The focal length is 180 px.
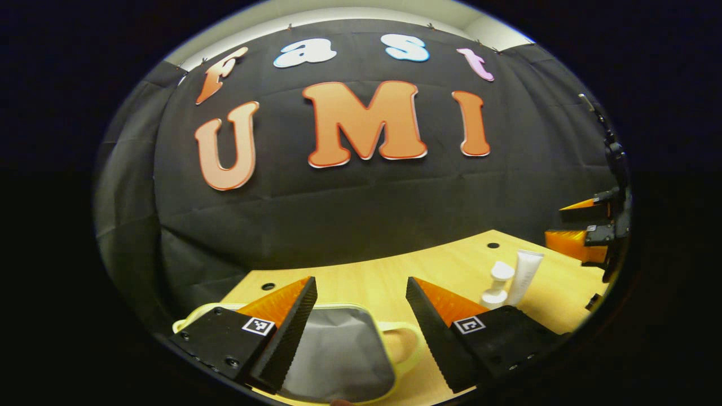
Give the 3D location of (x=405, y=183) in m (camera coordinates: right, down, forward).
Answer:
(0.154, -0.090, 0.601)

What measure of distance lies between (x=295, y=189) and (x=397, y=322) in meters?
0.509

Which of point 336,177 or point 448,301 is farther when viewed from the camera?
point 336,177

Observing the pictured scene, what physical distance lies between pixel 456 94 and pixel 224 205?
1001 millimetres

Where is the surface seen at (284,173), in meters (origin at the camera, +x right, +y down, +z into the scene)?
(-0.239, -0.117, 0.523)

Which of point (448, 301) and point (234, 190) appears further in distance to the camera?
point (234, 190)

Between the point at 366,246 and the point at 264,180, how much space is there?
44.4 centimetres

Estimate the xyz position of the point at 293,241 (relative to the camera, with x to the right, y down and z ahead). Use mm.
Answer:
(-237, 139, 602)

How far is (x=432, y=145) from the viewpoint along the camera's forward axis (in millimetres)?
573

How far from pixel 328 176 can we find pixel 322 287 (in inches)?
16.17

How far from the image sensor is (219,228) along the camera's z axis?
1.765 ft

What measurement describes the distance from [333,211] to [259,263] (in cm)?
40.0

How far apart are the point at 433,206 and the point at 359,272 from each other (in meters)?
0.390

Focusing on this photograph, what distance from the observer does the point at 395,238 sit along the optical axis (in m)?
0.659

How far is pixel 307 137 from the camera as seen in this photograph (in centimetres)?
49.7

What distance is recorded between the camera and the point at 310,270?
65.1 centimetres

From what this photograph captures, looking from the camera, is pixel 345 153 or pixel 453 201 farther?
pixel 453 201

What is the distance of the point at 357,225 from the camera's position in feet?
2.040

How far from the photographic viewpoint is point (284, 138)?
19.16 inches

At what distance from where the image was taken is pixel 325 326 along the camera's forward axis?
0.322m

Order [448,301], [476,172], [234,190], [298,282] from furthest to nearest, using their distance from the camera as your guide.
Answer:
[476,172], [234,190], [298,282], [448,301]

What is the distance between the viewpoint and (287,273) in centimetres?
62.7

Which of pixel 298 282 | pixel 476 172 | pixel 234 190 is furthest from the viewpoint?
pixel 476 172
